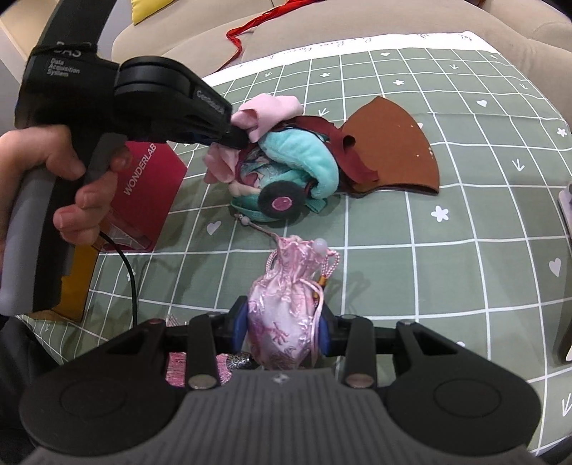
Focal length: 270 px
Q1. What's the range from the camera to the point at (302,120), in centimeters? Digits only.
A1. 19.7

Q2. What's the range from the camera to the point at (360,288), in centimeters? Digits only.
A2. 16.8

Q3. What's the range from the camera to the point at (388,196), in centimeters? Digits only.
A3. 19.3

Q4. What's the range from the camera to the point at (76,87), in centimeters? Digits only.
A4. 8.2

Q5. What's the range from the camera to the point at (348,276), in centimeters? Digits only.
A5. 17.5

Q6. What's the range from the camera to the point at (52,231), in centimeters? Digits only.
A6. 11.2

